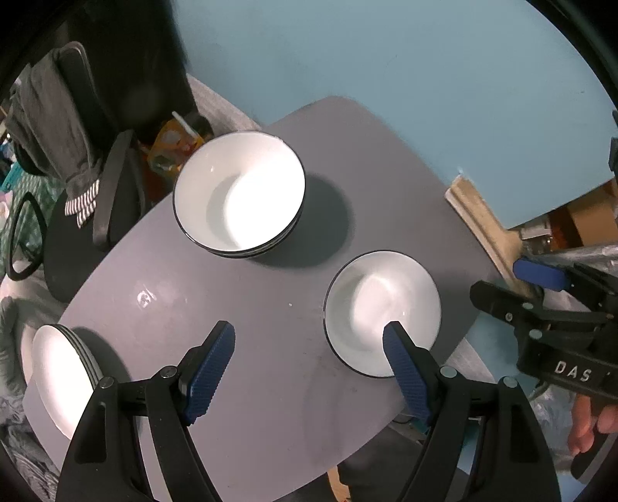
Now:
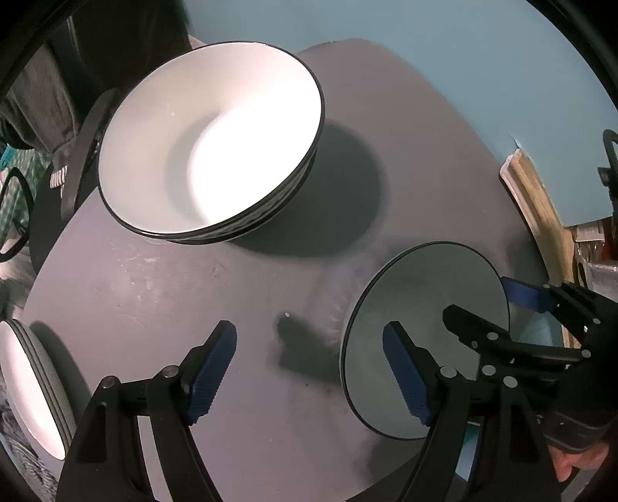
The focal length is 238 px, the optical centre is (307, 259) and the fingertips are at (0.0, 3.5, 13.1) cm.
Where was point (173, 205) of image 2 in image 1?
[215, 235]
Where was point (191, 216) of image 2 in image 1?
[227, 242]
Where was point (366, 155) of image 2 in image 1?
[339, 198]
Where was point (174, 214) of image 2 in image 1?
[218, 241]
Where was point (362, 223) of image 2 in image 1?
[336, 244]
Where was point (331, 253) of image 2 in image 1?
[316, 264]
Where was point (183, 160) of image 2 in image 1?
[220, 204]
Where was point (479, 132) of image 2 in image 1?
[430, 166]
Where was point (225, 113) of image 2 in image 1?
[244, 174]
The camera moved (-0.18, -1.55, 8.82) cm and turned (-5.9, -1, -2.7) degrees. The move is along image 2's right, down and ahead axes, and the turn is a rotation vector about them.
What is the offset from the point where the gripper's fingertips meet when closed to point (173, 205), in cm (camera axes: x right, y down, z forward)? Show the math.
Match in image 1: (215, 235)
Lens distortion: too large to triangulate
Depth ≈ 12.5 cm
Right of the camera ≈ -8.1 cm
Down from the camera ≈ -3.3 cm
Offset = (right, down, depth) - fingertips = (-8.1, -3.3, 12.5) - (0.0, 3.5, 13.1) = (-8.1, -6.8, -0.6) cm
Between the fingers? no
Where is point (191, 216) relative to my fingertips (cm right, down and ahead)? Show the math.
Match in image 1: (227, 242)
Lens distortion: too large to triangulate
Depth ≈ 12.9 cm
Right of the camera ≈ -7.0 cm
Down from the camera ≈ -2.6 cm
Offset = (right, down, depth) - fingertips = (-7.0, -2.6, 12.9) - (0.0, 3.5, 13.1) = (-7.0, -6.1, -0.2) cm
Between the fingers? no
